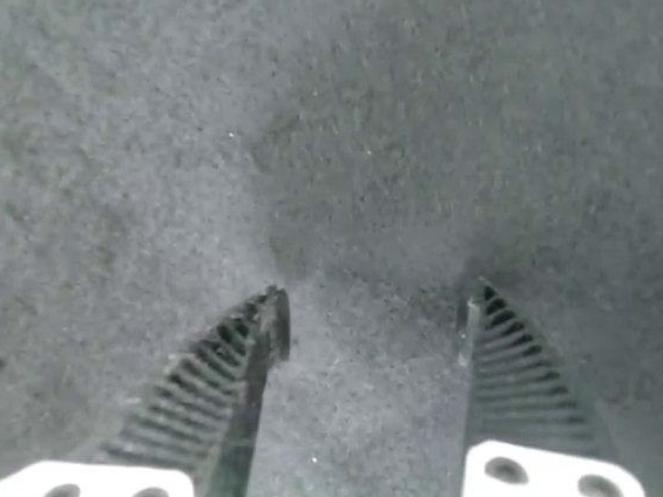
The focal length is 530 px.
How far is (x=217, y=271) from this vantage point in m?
0.14

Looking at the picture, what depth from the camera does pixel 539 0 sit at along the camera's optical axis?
0.11 m

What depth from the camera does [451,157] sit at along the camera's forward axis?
12.3 centimetres

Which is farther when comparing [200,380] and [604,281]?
[604,281]

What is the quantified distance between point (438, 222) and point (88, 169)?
8.9cm

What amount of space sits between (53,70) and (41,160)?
0.02m

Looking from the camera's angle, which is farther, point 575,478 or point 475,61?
point 475,61

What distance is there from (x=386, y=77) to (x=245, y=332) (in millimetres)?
65

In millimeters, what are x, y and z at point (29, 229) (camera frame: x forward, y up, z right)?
(141, 5, -79)

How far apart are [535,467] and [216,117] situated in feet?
0.33

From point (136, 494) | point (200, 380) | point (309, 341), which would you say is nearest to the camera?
point (136, 494)

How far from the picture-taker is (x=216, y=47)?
12.5 centimetres

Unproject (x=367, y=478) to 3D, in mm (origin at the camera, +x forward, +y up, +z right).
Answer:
(145, -61, 10)

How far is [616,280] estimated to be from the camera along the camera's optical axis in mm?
123

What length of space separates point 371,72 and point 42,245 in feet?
0.32

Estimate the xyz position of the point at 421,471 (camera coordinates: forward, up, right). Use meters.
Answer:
(0.142, -0.058, 0.024)

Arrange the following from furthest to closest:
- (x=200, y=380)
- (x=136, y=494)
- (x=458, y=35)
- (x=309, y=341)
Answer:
(x=309, y=341) → (x=458, y=35) → (x=200, y=380) → (x=136, y=494)

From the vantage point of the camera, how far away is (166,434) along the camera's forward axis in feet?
0.27

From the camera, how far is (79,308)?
0.14 m

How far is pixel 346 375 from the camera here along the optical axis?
0.14 metres

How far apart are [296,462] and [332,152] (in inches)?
3.30

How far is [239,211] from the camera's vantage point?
0.431 feet
